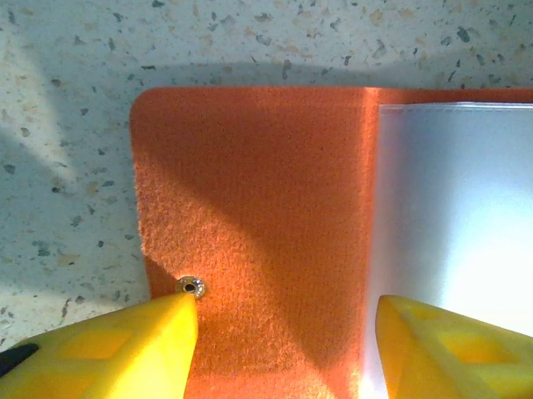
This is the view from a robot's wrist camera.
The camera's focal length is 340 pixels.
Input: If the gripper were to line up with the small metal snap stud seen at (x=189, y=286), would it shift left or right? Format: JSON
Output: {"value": "left"}
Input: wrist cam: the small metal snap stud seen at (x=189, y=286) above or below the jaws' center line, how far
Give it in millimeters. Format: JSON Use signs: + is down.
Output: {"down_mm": -10}
